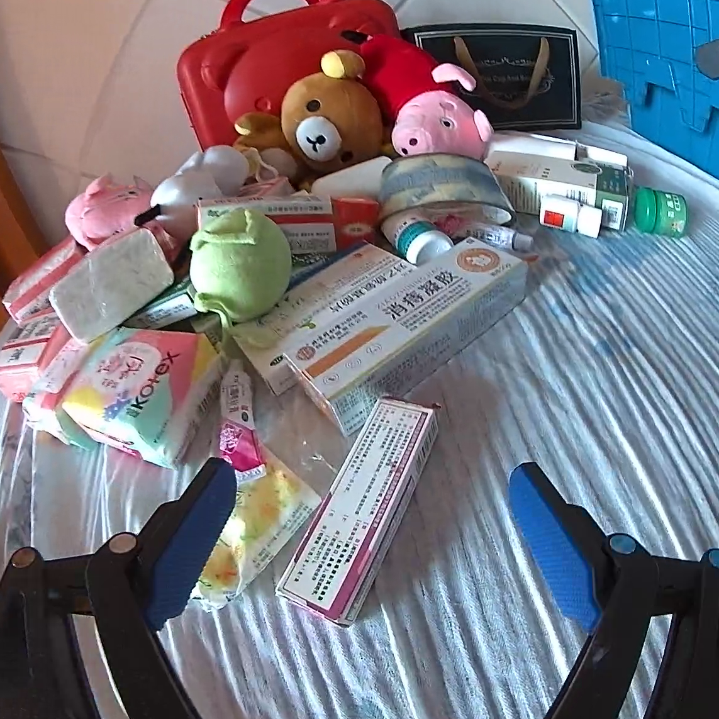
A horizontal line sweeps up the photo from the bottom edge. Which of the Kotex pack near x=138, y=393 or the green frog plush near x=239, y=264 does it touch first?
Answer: the Kotex pack
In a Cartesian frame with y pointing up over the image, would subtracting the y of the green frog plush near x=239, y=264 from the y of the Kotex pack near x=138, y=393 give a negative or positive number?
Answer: negative
